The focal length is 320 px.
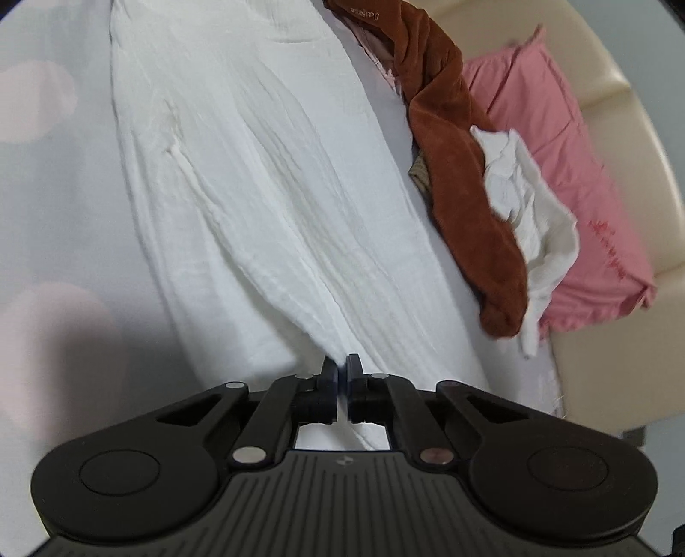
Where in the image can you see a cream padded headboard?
(608, 129)

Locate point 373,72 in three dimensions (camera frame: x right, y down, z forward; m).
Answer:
(0.046, -0.351, 0.446)

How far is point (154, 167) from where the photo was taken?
137 millimetres

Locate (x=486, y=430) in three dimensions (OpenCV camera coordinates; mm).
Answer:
(32, 33, 61)

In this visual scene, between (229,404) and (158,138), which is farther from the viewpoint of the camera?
(158,138)

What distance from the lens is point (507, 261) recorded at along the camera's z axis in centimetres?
38.1

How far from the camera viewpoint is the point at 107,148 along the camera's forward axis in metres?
0.13

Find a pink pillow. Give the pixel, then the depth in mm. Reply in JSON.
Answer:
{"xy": [586, 194], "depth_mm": 509}

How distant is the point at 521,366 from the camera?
470 mm

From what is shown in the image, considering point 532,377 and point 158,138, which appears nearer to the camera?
point 158,138

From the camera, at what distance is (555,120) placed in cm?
52.4

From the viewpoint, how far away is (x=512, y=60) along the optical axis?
532mm

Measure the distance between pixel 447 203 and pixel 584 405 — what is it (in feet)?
2.45

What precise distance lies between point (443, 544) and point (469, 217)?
38.5 cm

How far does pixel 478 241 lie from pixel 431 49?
364mm

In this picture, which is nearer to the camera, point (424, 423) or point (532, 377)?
point (424, 423)

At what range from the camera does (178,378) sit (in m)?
0.13

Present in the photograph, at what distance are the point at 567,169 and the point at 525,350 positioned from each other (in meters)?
0.40

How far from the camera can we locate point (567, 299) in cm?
54.1
